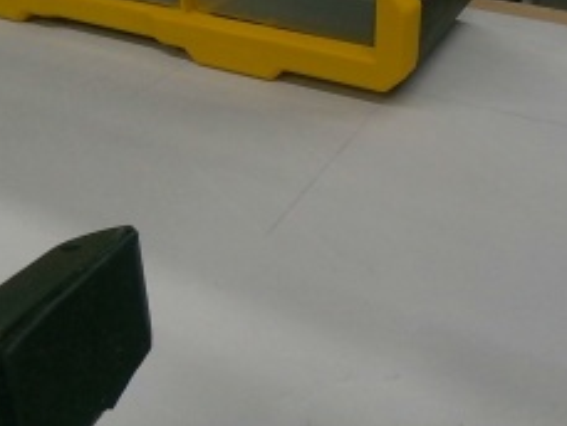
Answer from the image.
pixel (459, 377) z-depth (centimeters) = 14.8
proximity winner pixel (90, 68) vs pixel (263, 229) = pixel (263, 229)
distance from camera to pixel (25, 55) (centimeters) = 34.6
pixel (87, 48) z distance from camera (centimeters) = 34.8
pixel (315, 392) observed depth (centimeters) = 15.0
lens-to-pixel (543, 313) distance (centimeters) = 16.3
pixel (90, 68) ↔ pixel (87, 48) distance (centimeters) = 2.7
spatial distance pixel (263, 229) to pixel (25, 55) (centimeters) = 22.2
